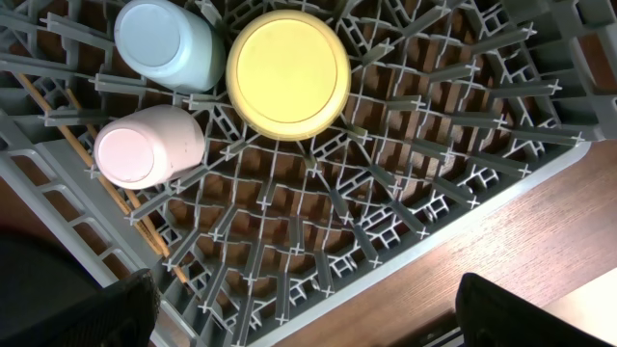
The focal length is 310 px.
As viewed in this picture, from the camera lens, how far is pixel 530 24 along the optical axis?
0.995 ft

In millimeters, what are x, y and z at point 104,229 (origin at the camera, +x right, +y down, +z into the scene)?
(-199, 57, 307)

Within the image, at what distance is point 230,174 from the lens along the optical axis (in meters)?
0.353

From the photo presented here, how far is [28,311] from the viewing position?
38.9cm

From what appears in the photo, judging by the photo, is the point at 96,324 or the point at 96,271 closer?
the point at 96,324

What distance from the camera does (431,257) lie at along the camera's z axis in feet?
1.306

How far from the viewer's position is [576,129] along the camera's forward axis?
1.100 ft

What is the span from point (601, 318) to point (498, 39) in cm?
42.1

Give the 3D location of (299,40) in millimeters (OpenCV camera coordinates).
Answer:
(-5, -105, 249)

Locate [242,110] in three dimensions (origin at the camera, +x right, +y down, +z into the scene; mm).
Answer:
(-53, -52, 261)

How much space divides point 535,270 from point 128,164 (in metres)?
0.490

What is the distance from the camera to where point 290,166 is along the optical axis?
0.362 m

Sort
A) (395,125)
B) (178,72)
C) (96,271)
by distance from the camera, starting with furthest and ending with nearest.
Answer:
(395,125)
(96,271)
(178,72)

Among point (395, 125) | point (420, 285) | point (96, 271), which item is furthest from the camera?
point (420, 285)

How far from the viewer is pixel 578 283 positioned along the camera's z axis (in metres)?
0.413

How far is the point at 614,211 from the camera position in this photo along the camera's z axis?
0.395 m

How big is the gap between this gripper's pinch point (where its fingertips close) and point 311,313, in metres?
0.311

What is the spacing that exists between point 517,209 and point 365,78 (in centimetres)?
25.3

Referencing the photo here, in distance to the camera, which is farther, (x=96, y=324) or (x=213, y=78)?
(x=213, y=78)

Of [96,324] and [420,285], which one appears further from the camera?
[420,285]

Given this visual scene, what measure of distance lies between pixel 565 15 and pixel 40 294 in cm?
64.1

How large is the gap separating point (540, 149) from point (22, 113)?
55.3cm

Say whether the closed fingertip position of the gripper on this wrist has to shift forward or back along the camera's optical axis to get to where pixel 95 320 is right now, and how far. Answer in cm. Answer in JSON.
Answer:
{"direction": "back", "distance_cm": 2.7}

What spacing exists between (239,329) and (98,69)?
333 mm

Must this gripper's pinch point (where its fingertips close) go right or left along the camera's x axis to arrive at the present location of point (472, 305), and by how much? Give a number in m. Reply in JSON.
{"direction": "right", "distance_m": 0.047}

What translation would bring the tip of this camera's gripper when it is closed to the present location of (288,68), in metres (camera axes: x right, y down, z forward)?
(-0.014, -0.119, 0.159)

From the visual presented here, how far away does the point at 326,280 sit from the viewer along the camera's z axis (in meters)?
0.341
